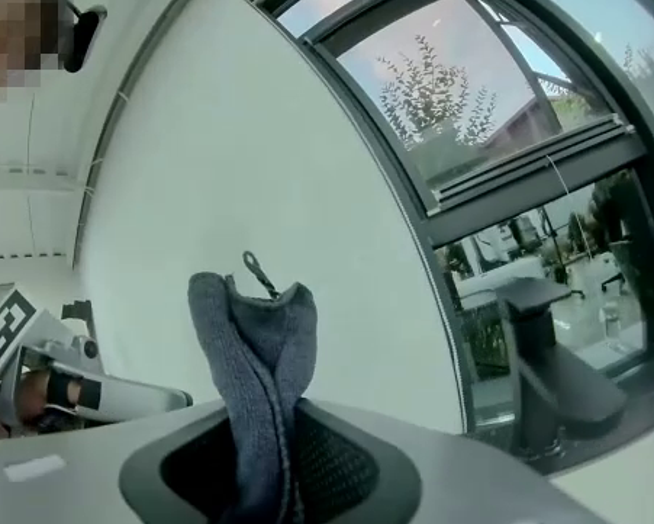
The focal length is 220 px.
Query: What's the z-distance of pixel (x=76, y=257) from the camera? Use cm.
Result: 199.7cm
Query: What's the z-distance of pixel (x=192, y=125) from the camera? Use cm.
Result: 53.9cm
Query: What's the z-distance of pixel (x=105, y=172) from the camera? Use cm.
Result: 114.4cm
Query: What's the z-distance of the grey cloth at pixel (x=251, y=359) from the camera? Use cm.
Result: 8.4cm
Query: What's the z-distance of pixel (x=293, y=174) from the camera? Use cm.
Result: 37.6cm
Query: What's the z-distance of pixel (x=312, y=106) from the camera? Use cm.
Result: 36.2cm
